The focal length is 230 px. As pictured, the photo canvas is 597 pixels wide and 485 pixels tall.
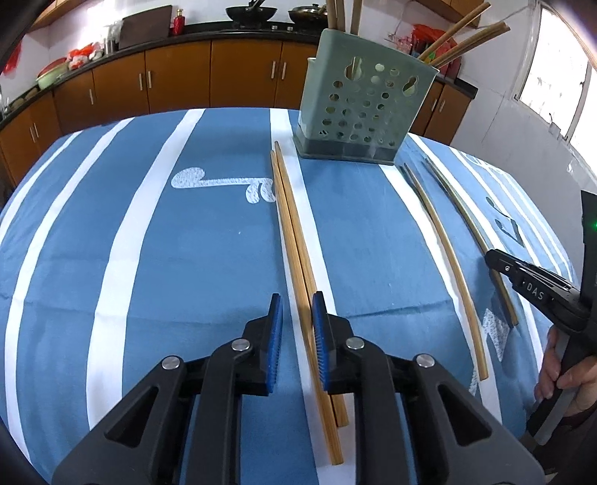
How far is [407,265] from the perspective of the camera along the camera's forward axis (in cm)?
17.1

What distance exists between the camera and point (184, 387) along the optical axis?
5.2cm

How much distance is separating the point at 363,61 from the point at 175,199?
0.210 metres

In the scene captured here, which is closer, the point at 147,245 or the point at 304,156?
the point at 147,245

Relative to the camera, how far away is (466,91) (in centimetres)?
117.7

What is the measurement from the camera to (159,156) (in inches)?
8.36

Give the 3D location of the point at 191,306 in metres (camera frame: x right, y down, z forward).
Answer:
(-0.064, 0.039, 0.124)

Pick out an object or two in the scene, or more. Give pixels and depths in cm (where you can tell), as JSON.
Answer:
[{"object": "green perforated utensil holder", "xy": [364, 106], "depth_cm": 20.2}, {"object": "window", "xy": [552, 67]}]

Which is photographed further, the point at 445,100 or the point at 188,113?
the point at 445,100

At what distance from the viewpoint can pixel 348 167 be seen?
0.811 feet

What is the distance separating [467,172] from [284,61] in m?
1.143

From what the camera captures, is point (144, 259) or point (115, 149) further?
point (115, 149)

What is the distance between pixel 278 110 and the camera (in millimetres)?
326

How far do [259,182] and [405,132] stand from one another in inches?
7.28

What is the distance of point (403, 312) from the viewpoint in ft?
0.472

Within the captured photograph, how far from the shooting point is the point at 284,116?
313mm

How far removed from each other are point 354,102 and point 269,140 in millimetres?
111

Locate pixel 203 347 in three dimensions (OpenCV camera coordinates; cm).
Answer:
(-5.2, 5.8, 11.1)
